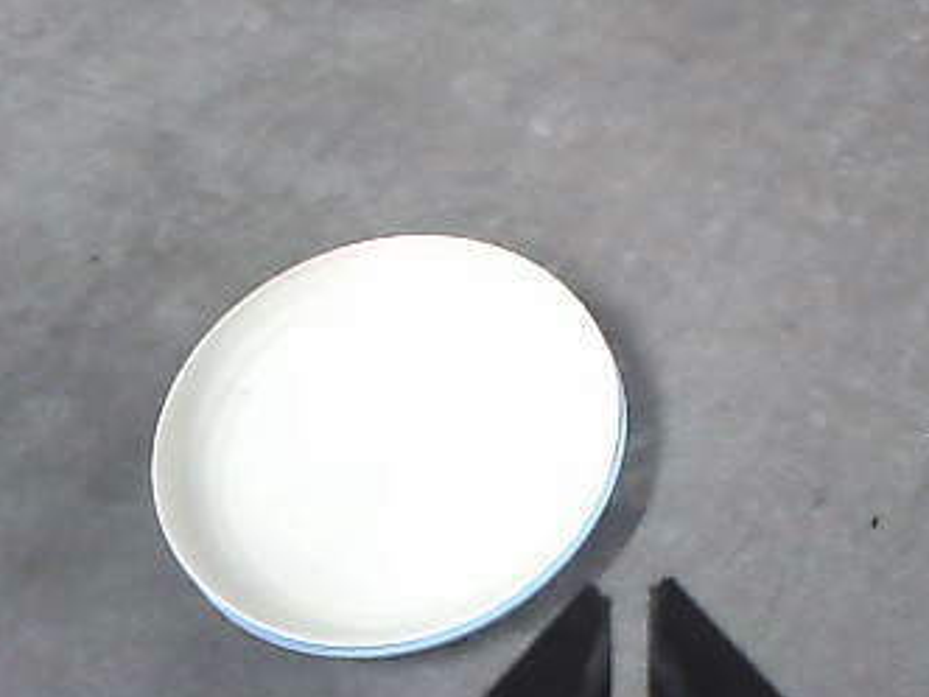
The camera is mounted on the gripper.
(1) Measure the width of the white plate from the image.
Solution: ~20.1 cm
